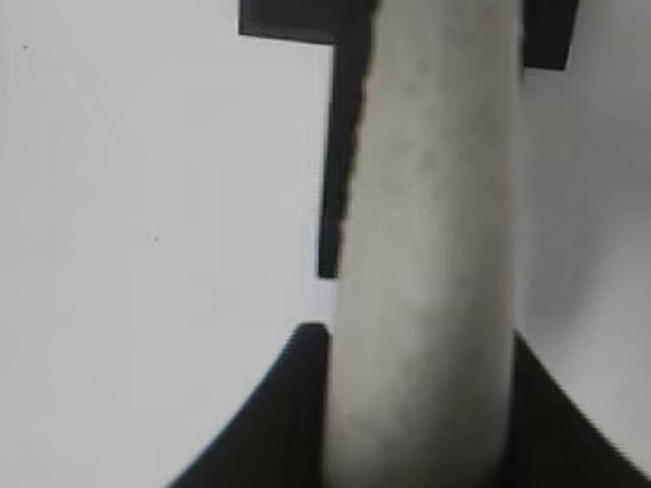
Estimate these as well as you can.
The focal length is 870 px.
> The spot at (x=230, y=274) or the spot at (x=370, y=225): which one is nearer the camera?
the spot at (x=370, y=225)
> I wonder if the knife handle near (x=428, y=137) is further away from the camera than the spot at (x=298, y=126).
no
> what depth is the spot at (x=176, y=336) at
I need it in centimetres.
25.1 cm
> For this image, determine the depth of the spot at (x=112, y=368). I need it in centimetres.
25.8 cm
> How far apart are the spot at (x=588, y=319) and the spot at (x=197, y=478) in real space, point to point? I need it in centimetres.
17.3 cm
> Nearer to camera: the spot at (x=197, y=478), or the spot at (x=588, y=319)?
the spot at (x=197, y=478)
